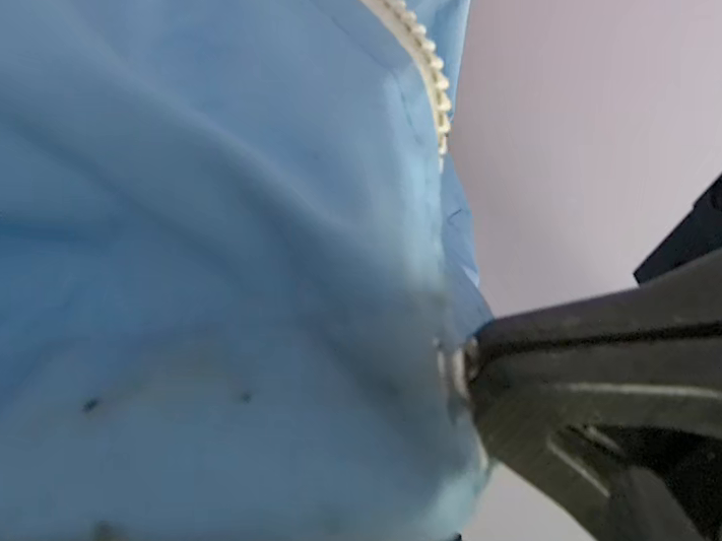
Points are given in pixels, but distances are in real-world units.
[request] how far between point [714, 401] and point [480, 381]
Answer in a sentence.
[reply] The distance of point [714, 401] from point [480, 381] is about 3.7 cm.
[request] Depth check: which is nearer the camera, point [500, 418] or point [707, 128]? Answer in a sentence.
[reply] Weighing point [500, 418] against point [707, 128] for camera distance, the nearer is point [500, 418].
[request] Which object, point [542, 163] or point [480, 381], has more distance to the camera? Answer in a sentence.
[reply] Between point [480, 381] and point [542, 163], the one that lies farther from the camera is point [542, 163].
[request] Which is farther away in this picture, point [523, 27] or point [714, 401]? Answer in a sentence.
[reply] Comparing point [714, 401] and point [523, 27], the more distant object is point [523, 27].
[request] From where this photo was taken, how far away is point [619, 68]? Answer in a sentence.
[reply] From the lens, point [619, 68] is about 77.7 cm away.
